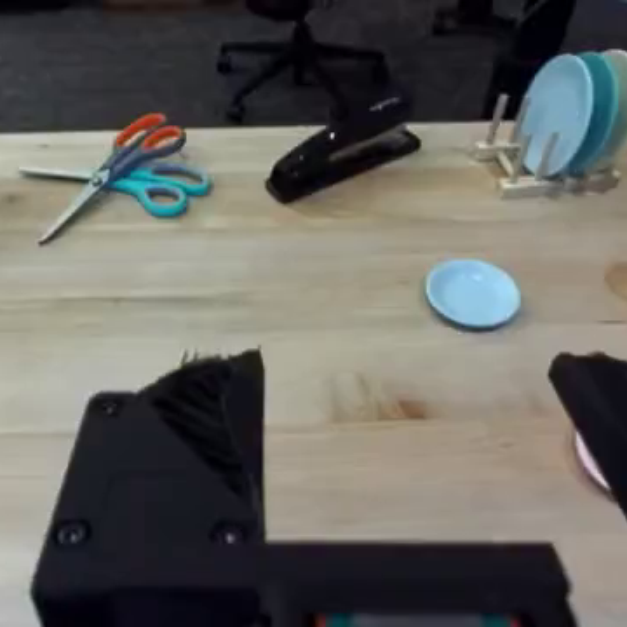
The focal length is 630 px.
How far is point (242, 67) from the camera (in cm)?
258.8
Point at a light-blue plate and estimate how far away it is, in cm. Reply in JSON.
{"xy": [472, 295], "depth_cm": 55.2}
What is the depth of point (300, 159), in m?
0.627
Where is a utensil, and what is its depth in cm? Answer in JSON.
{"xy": [148, 140], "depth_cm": 66.8}
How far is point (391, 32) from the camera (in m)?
2.785
